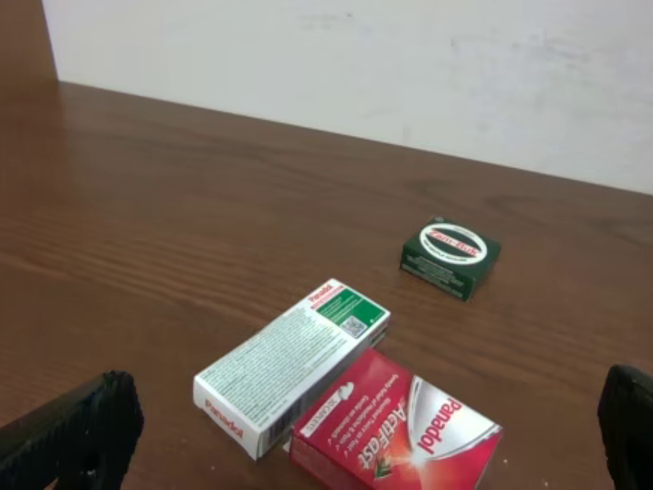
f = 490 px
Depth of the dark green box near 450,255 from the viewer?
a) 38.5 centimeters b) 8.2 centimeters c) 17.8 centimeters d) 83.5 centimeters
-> a
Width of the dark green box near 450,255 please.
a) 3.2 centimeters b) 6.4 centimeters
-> b
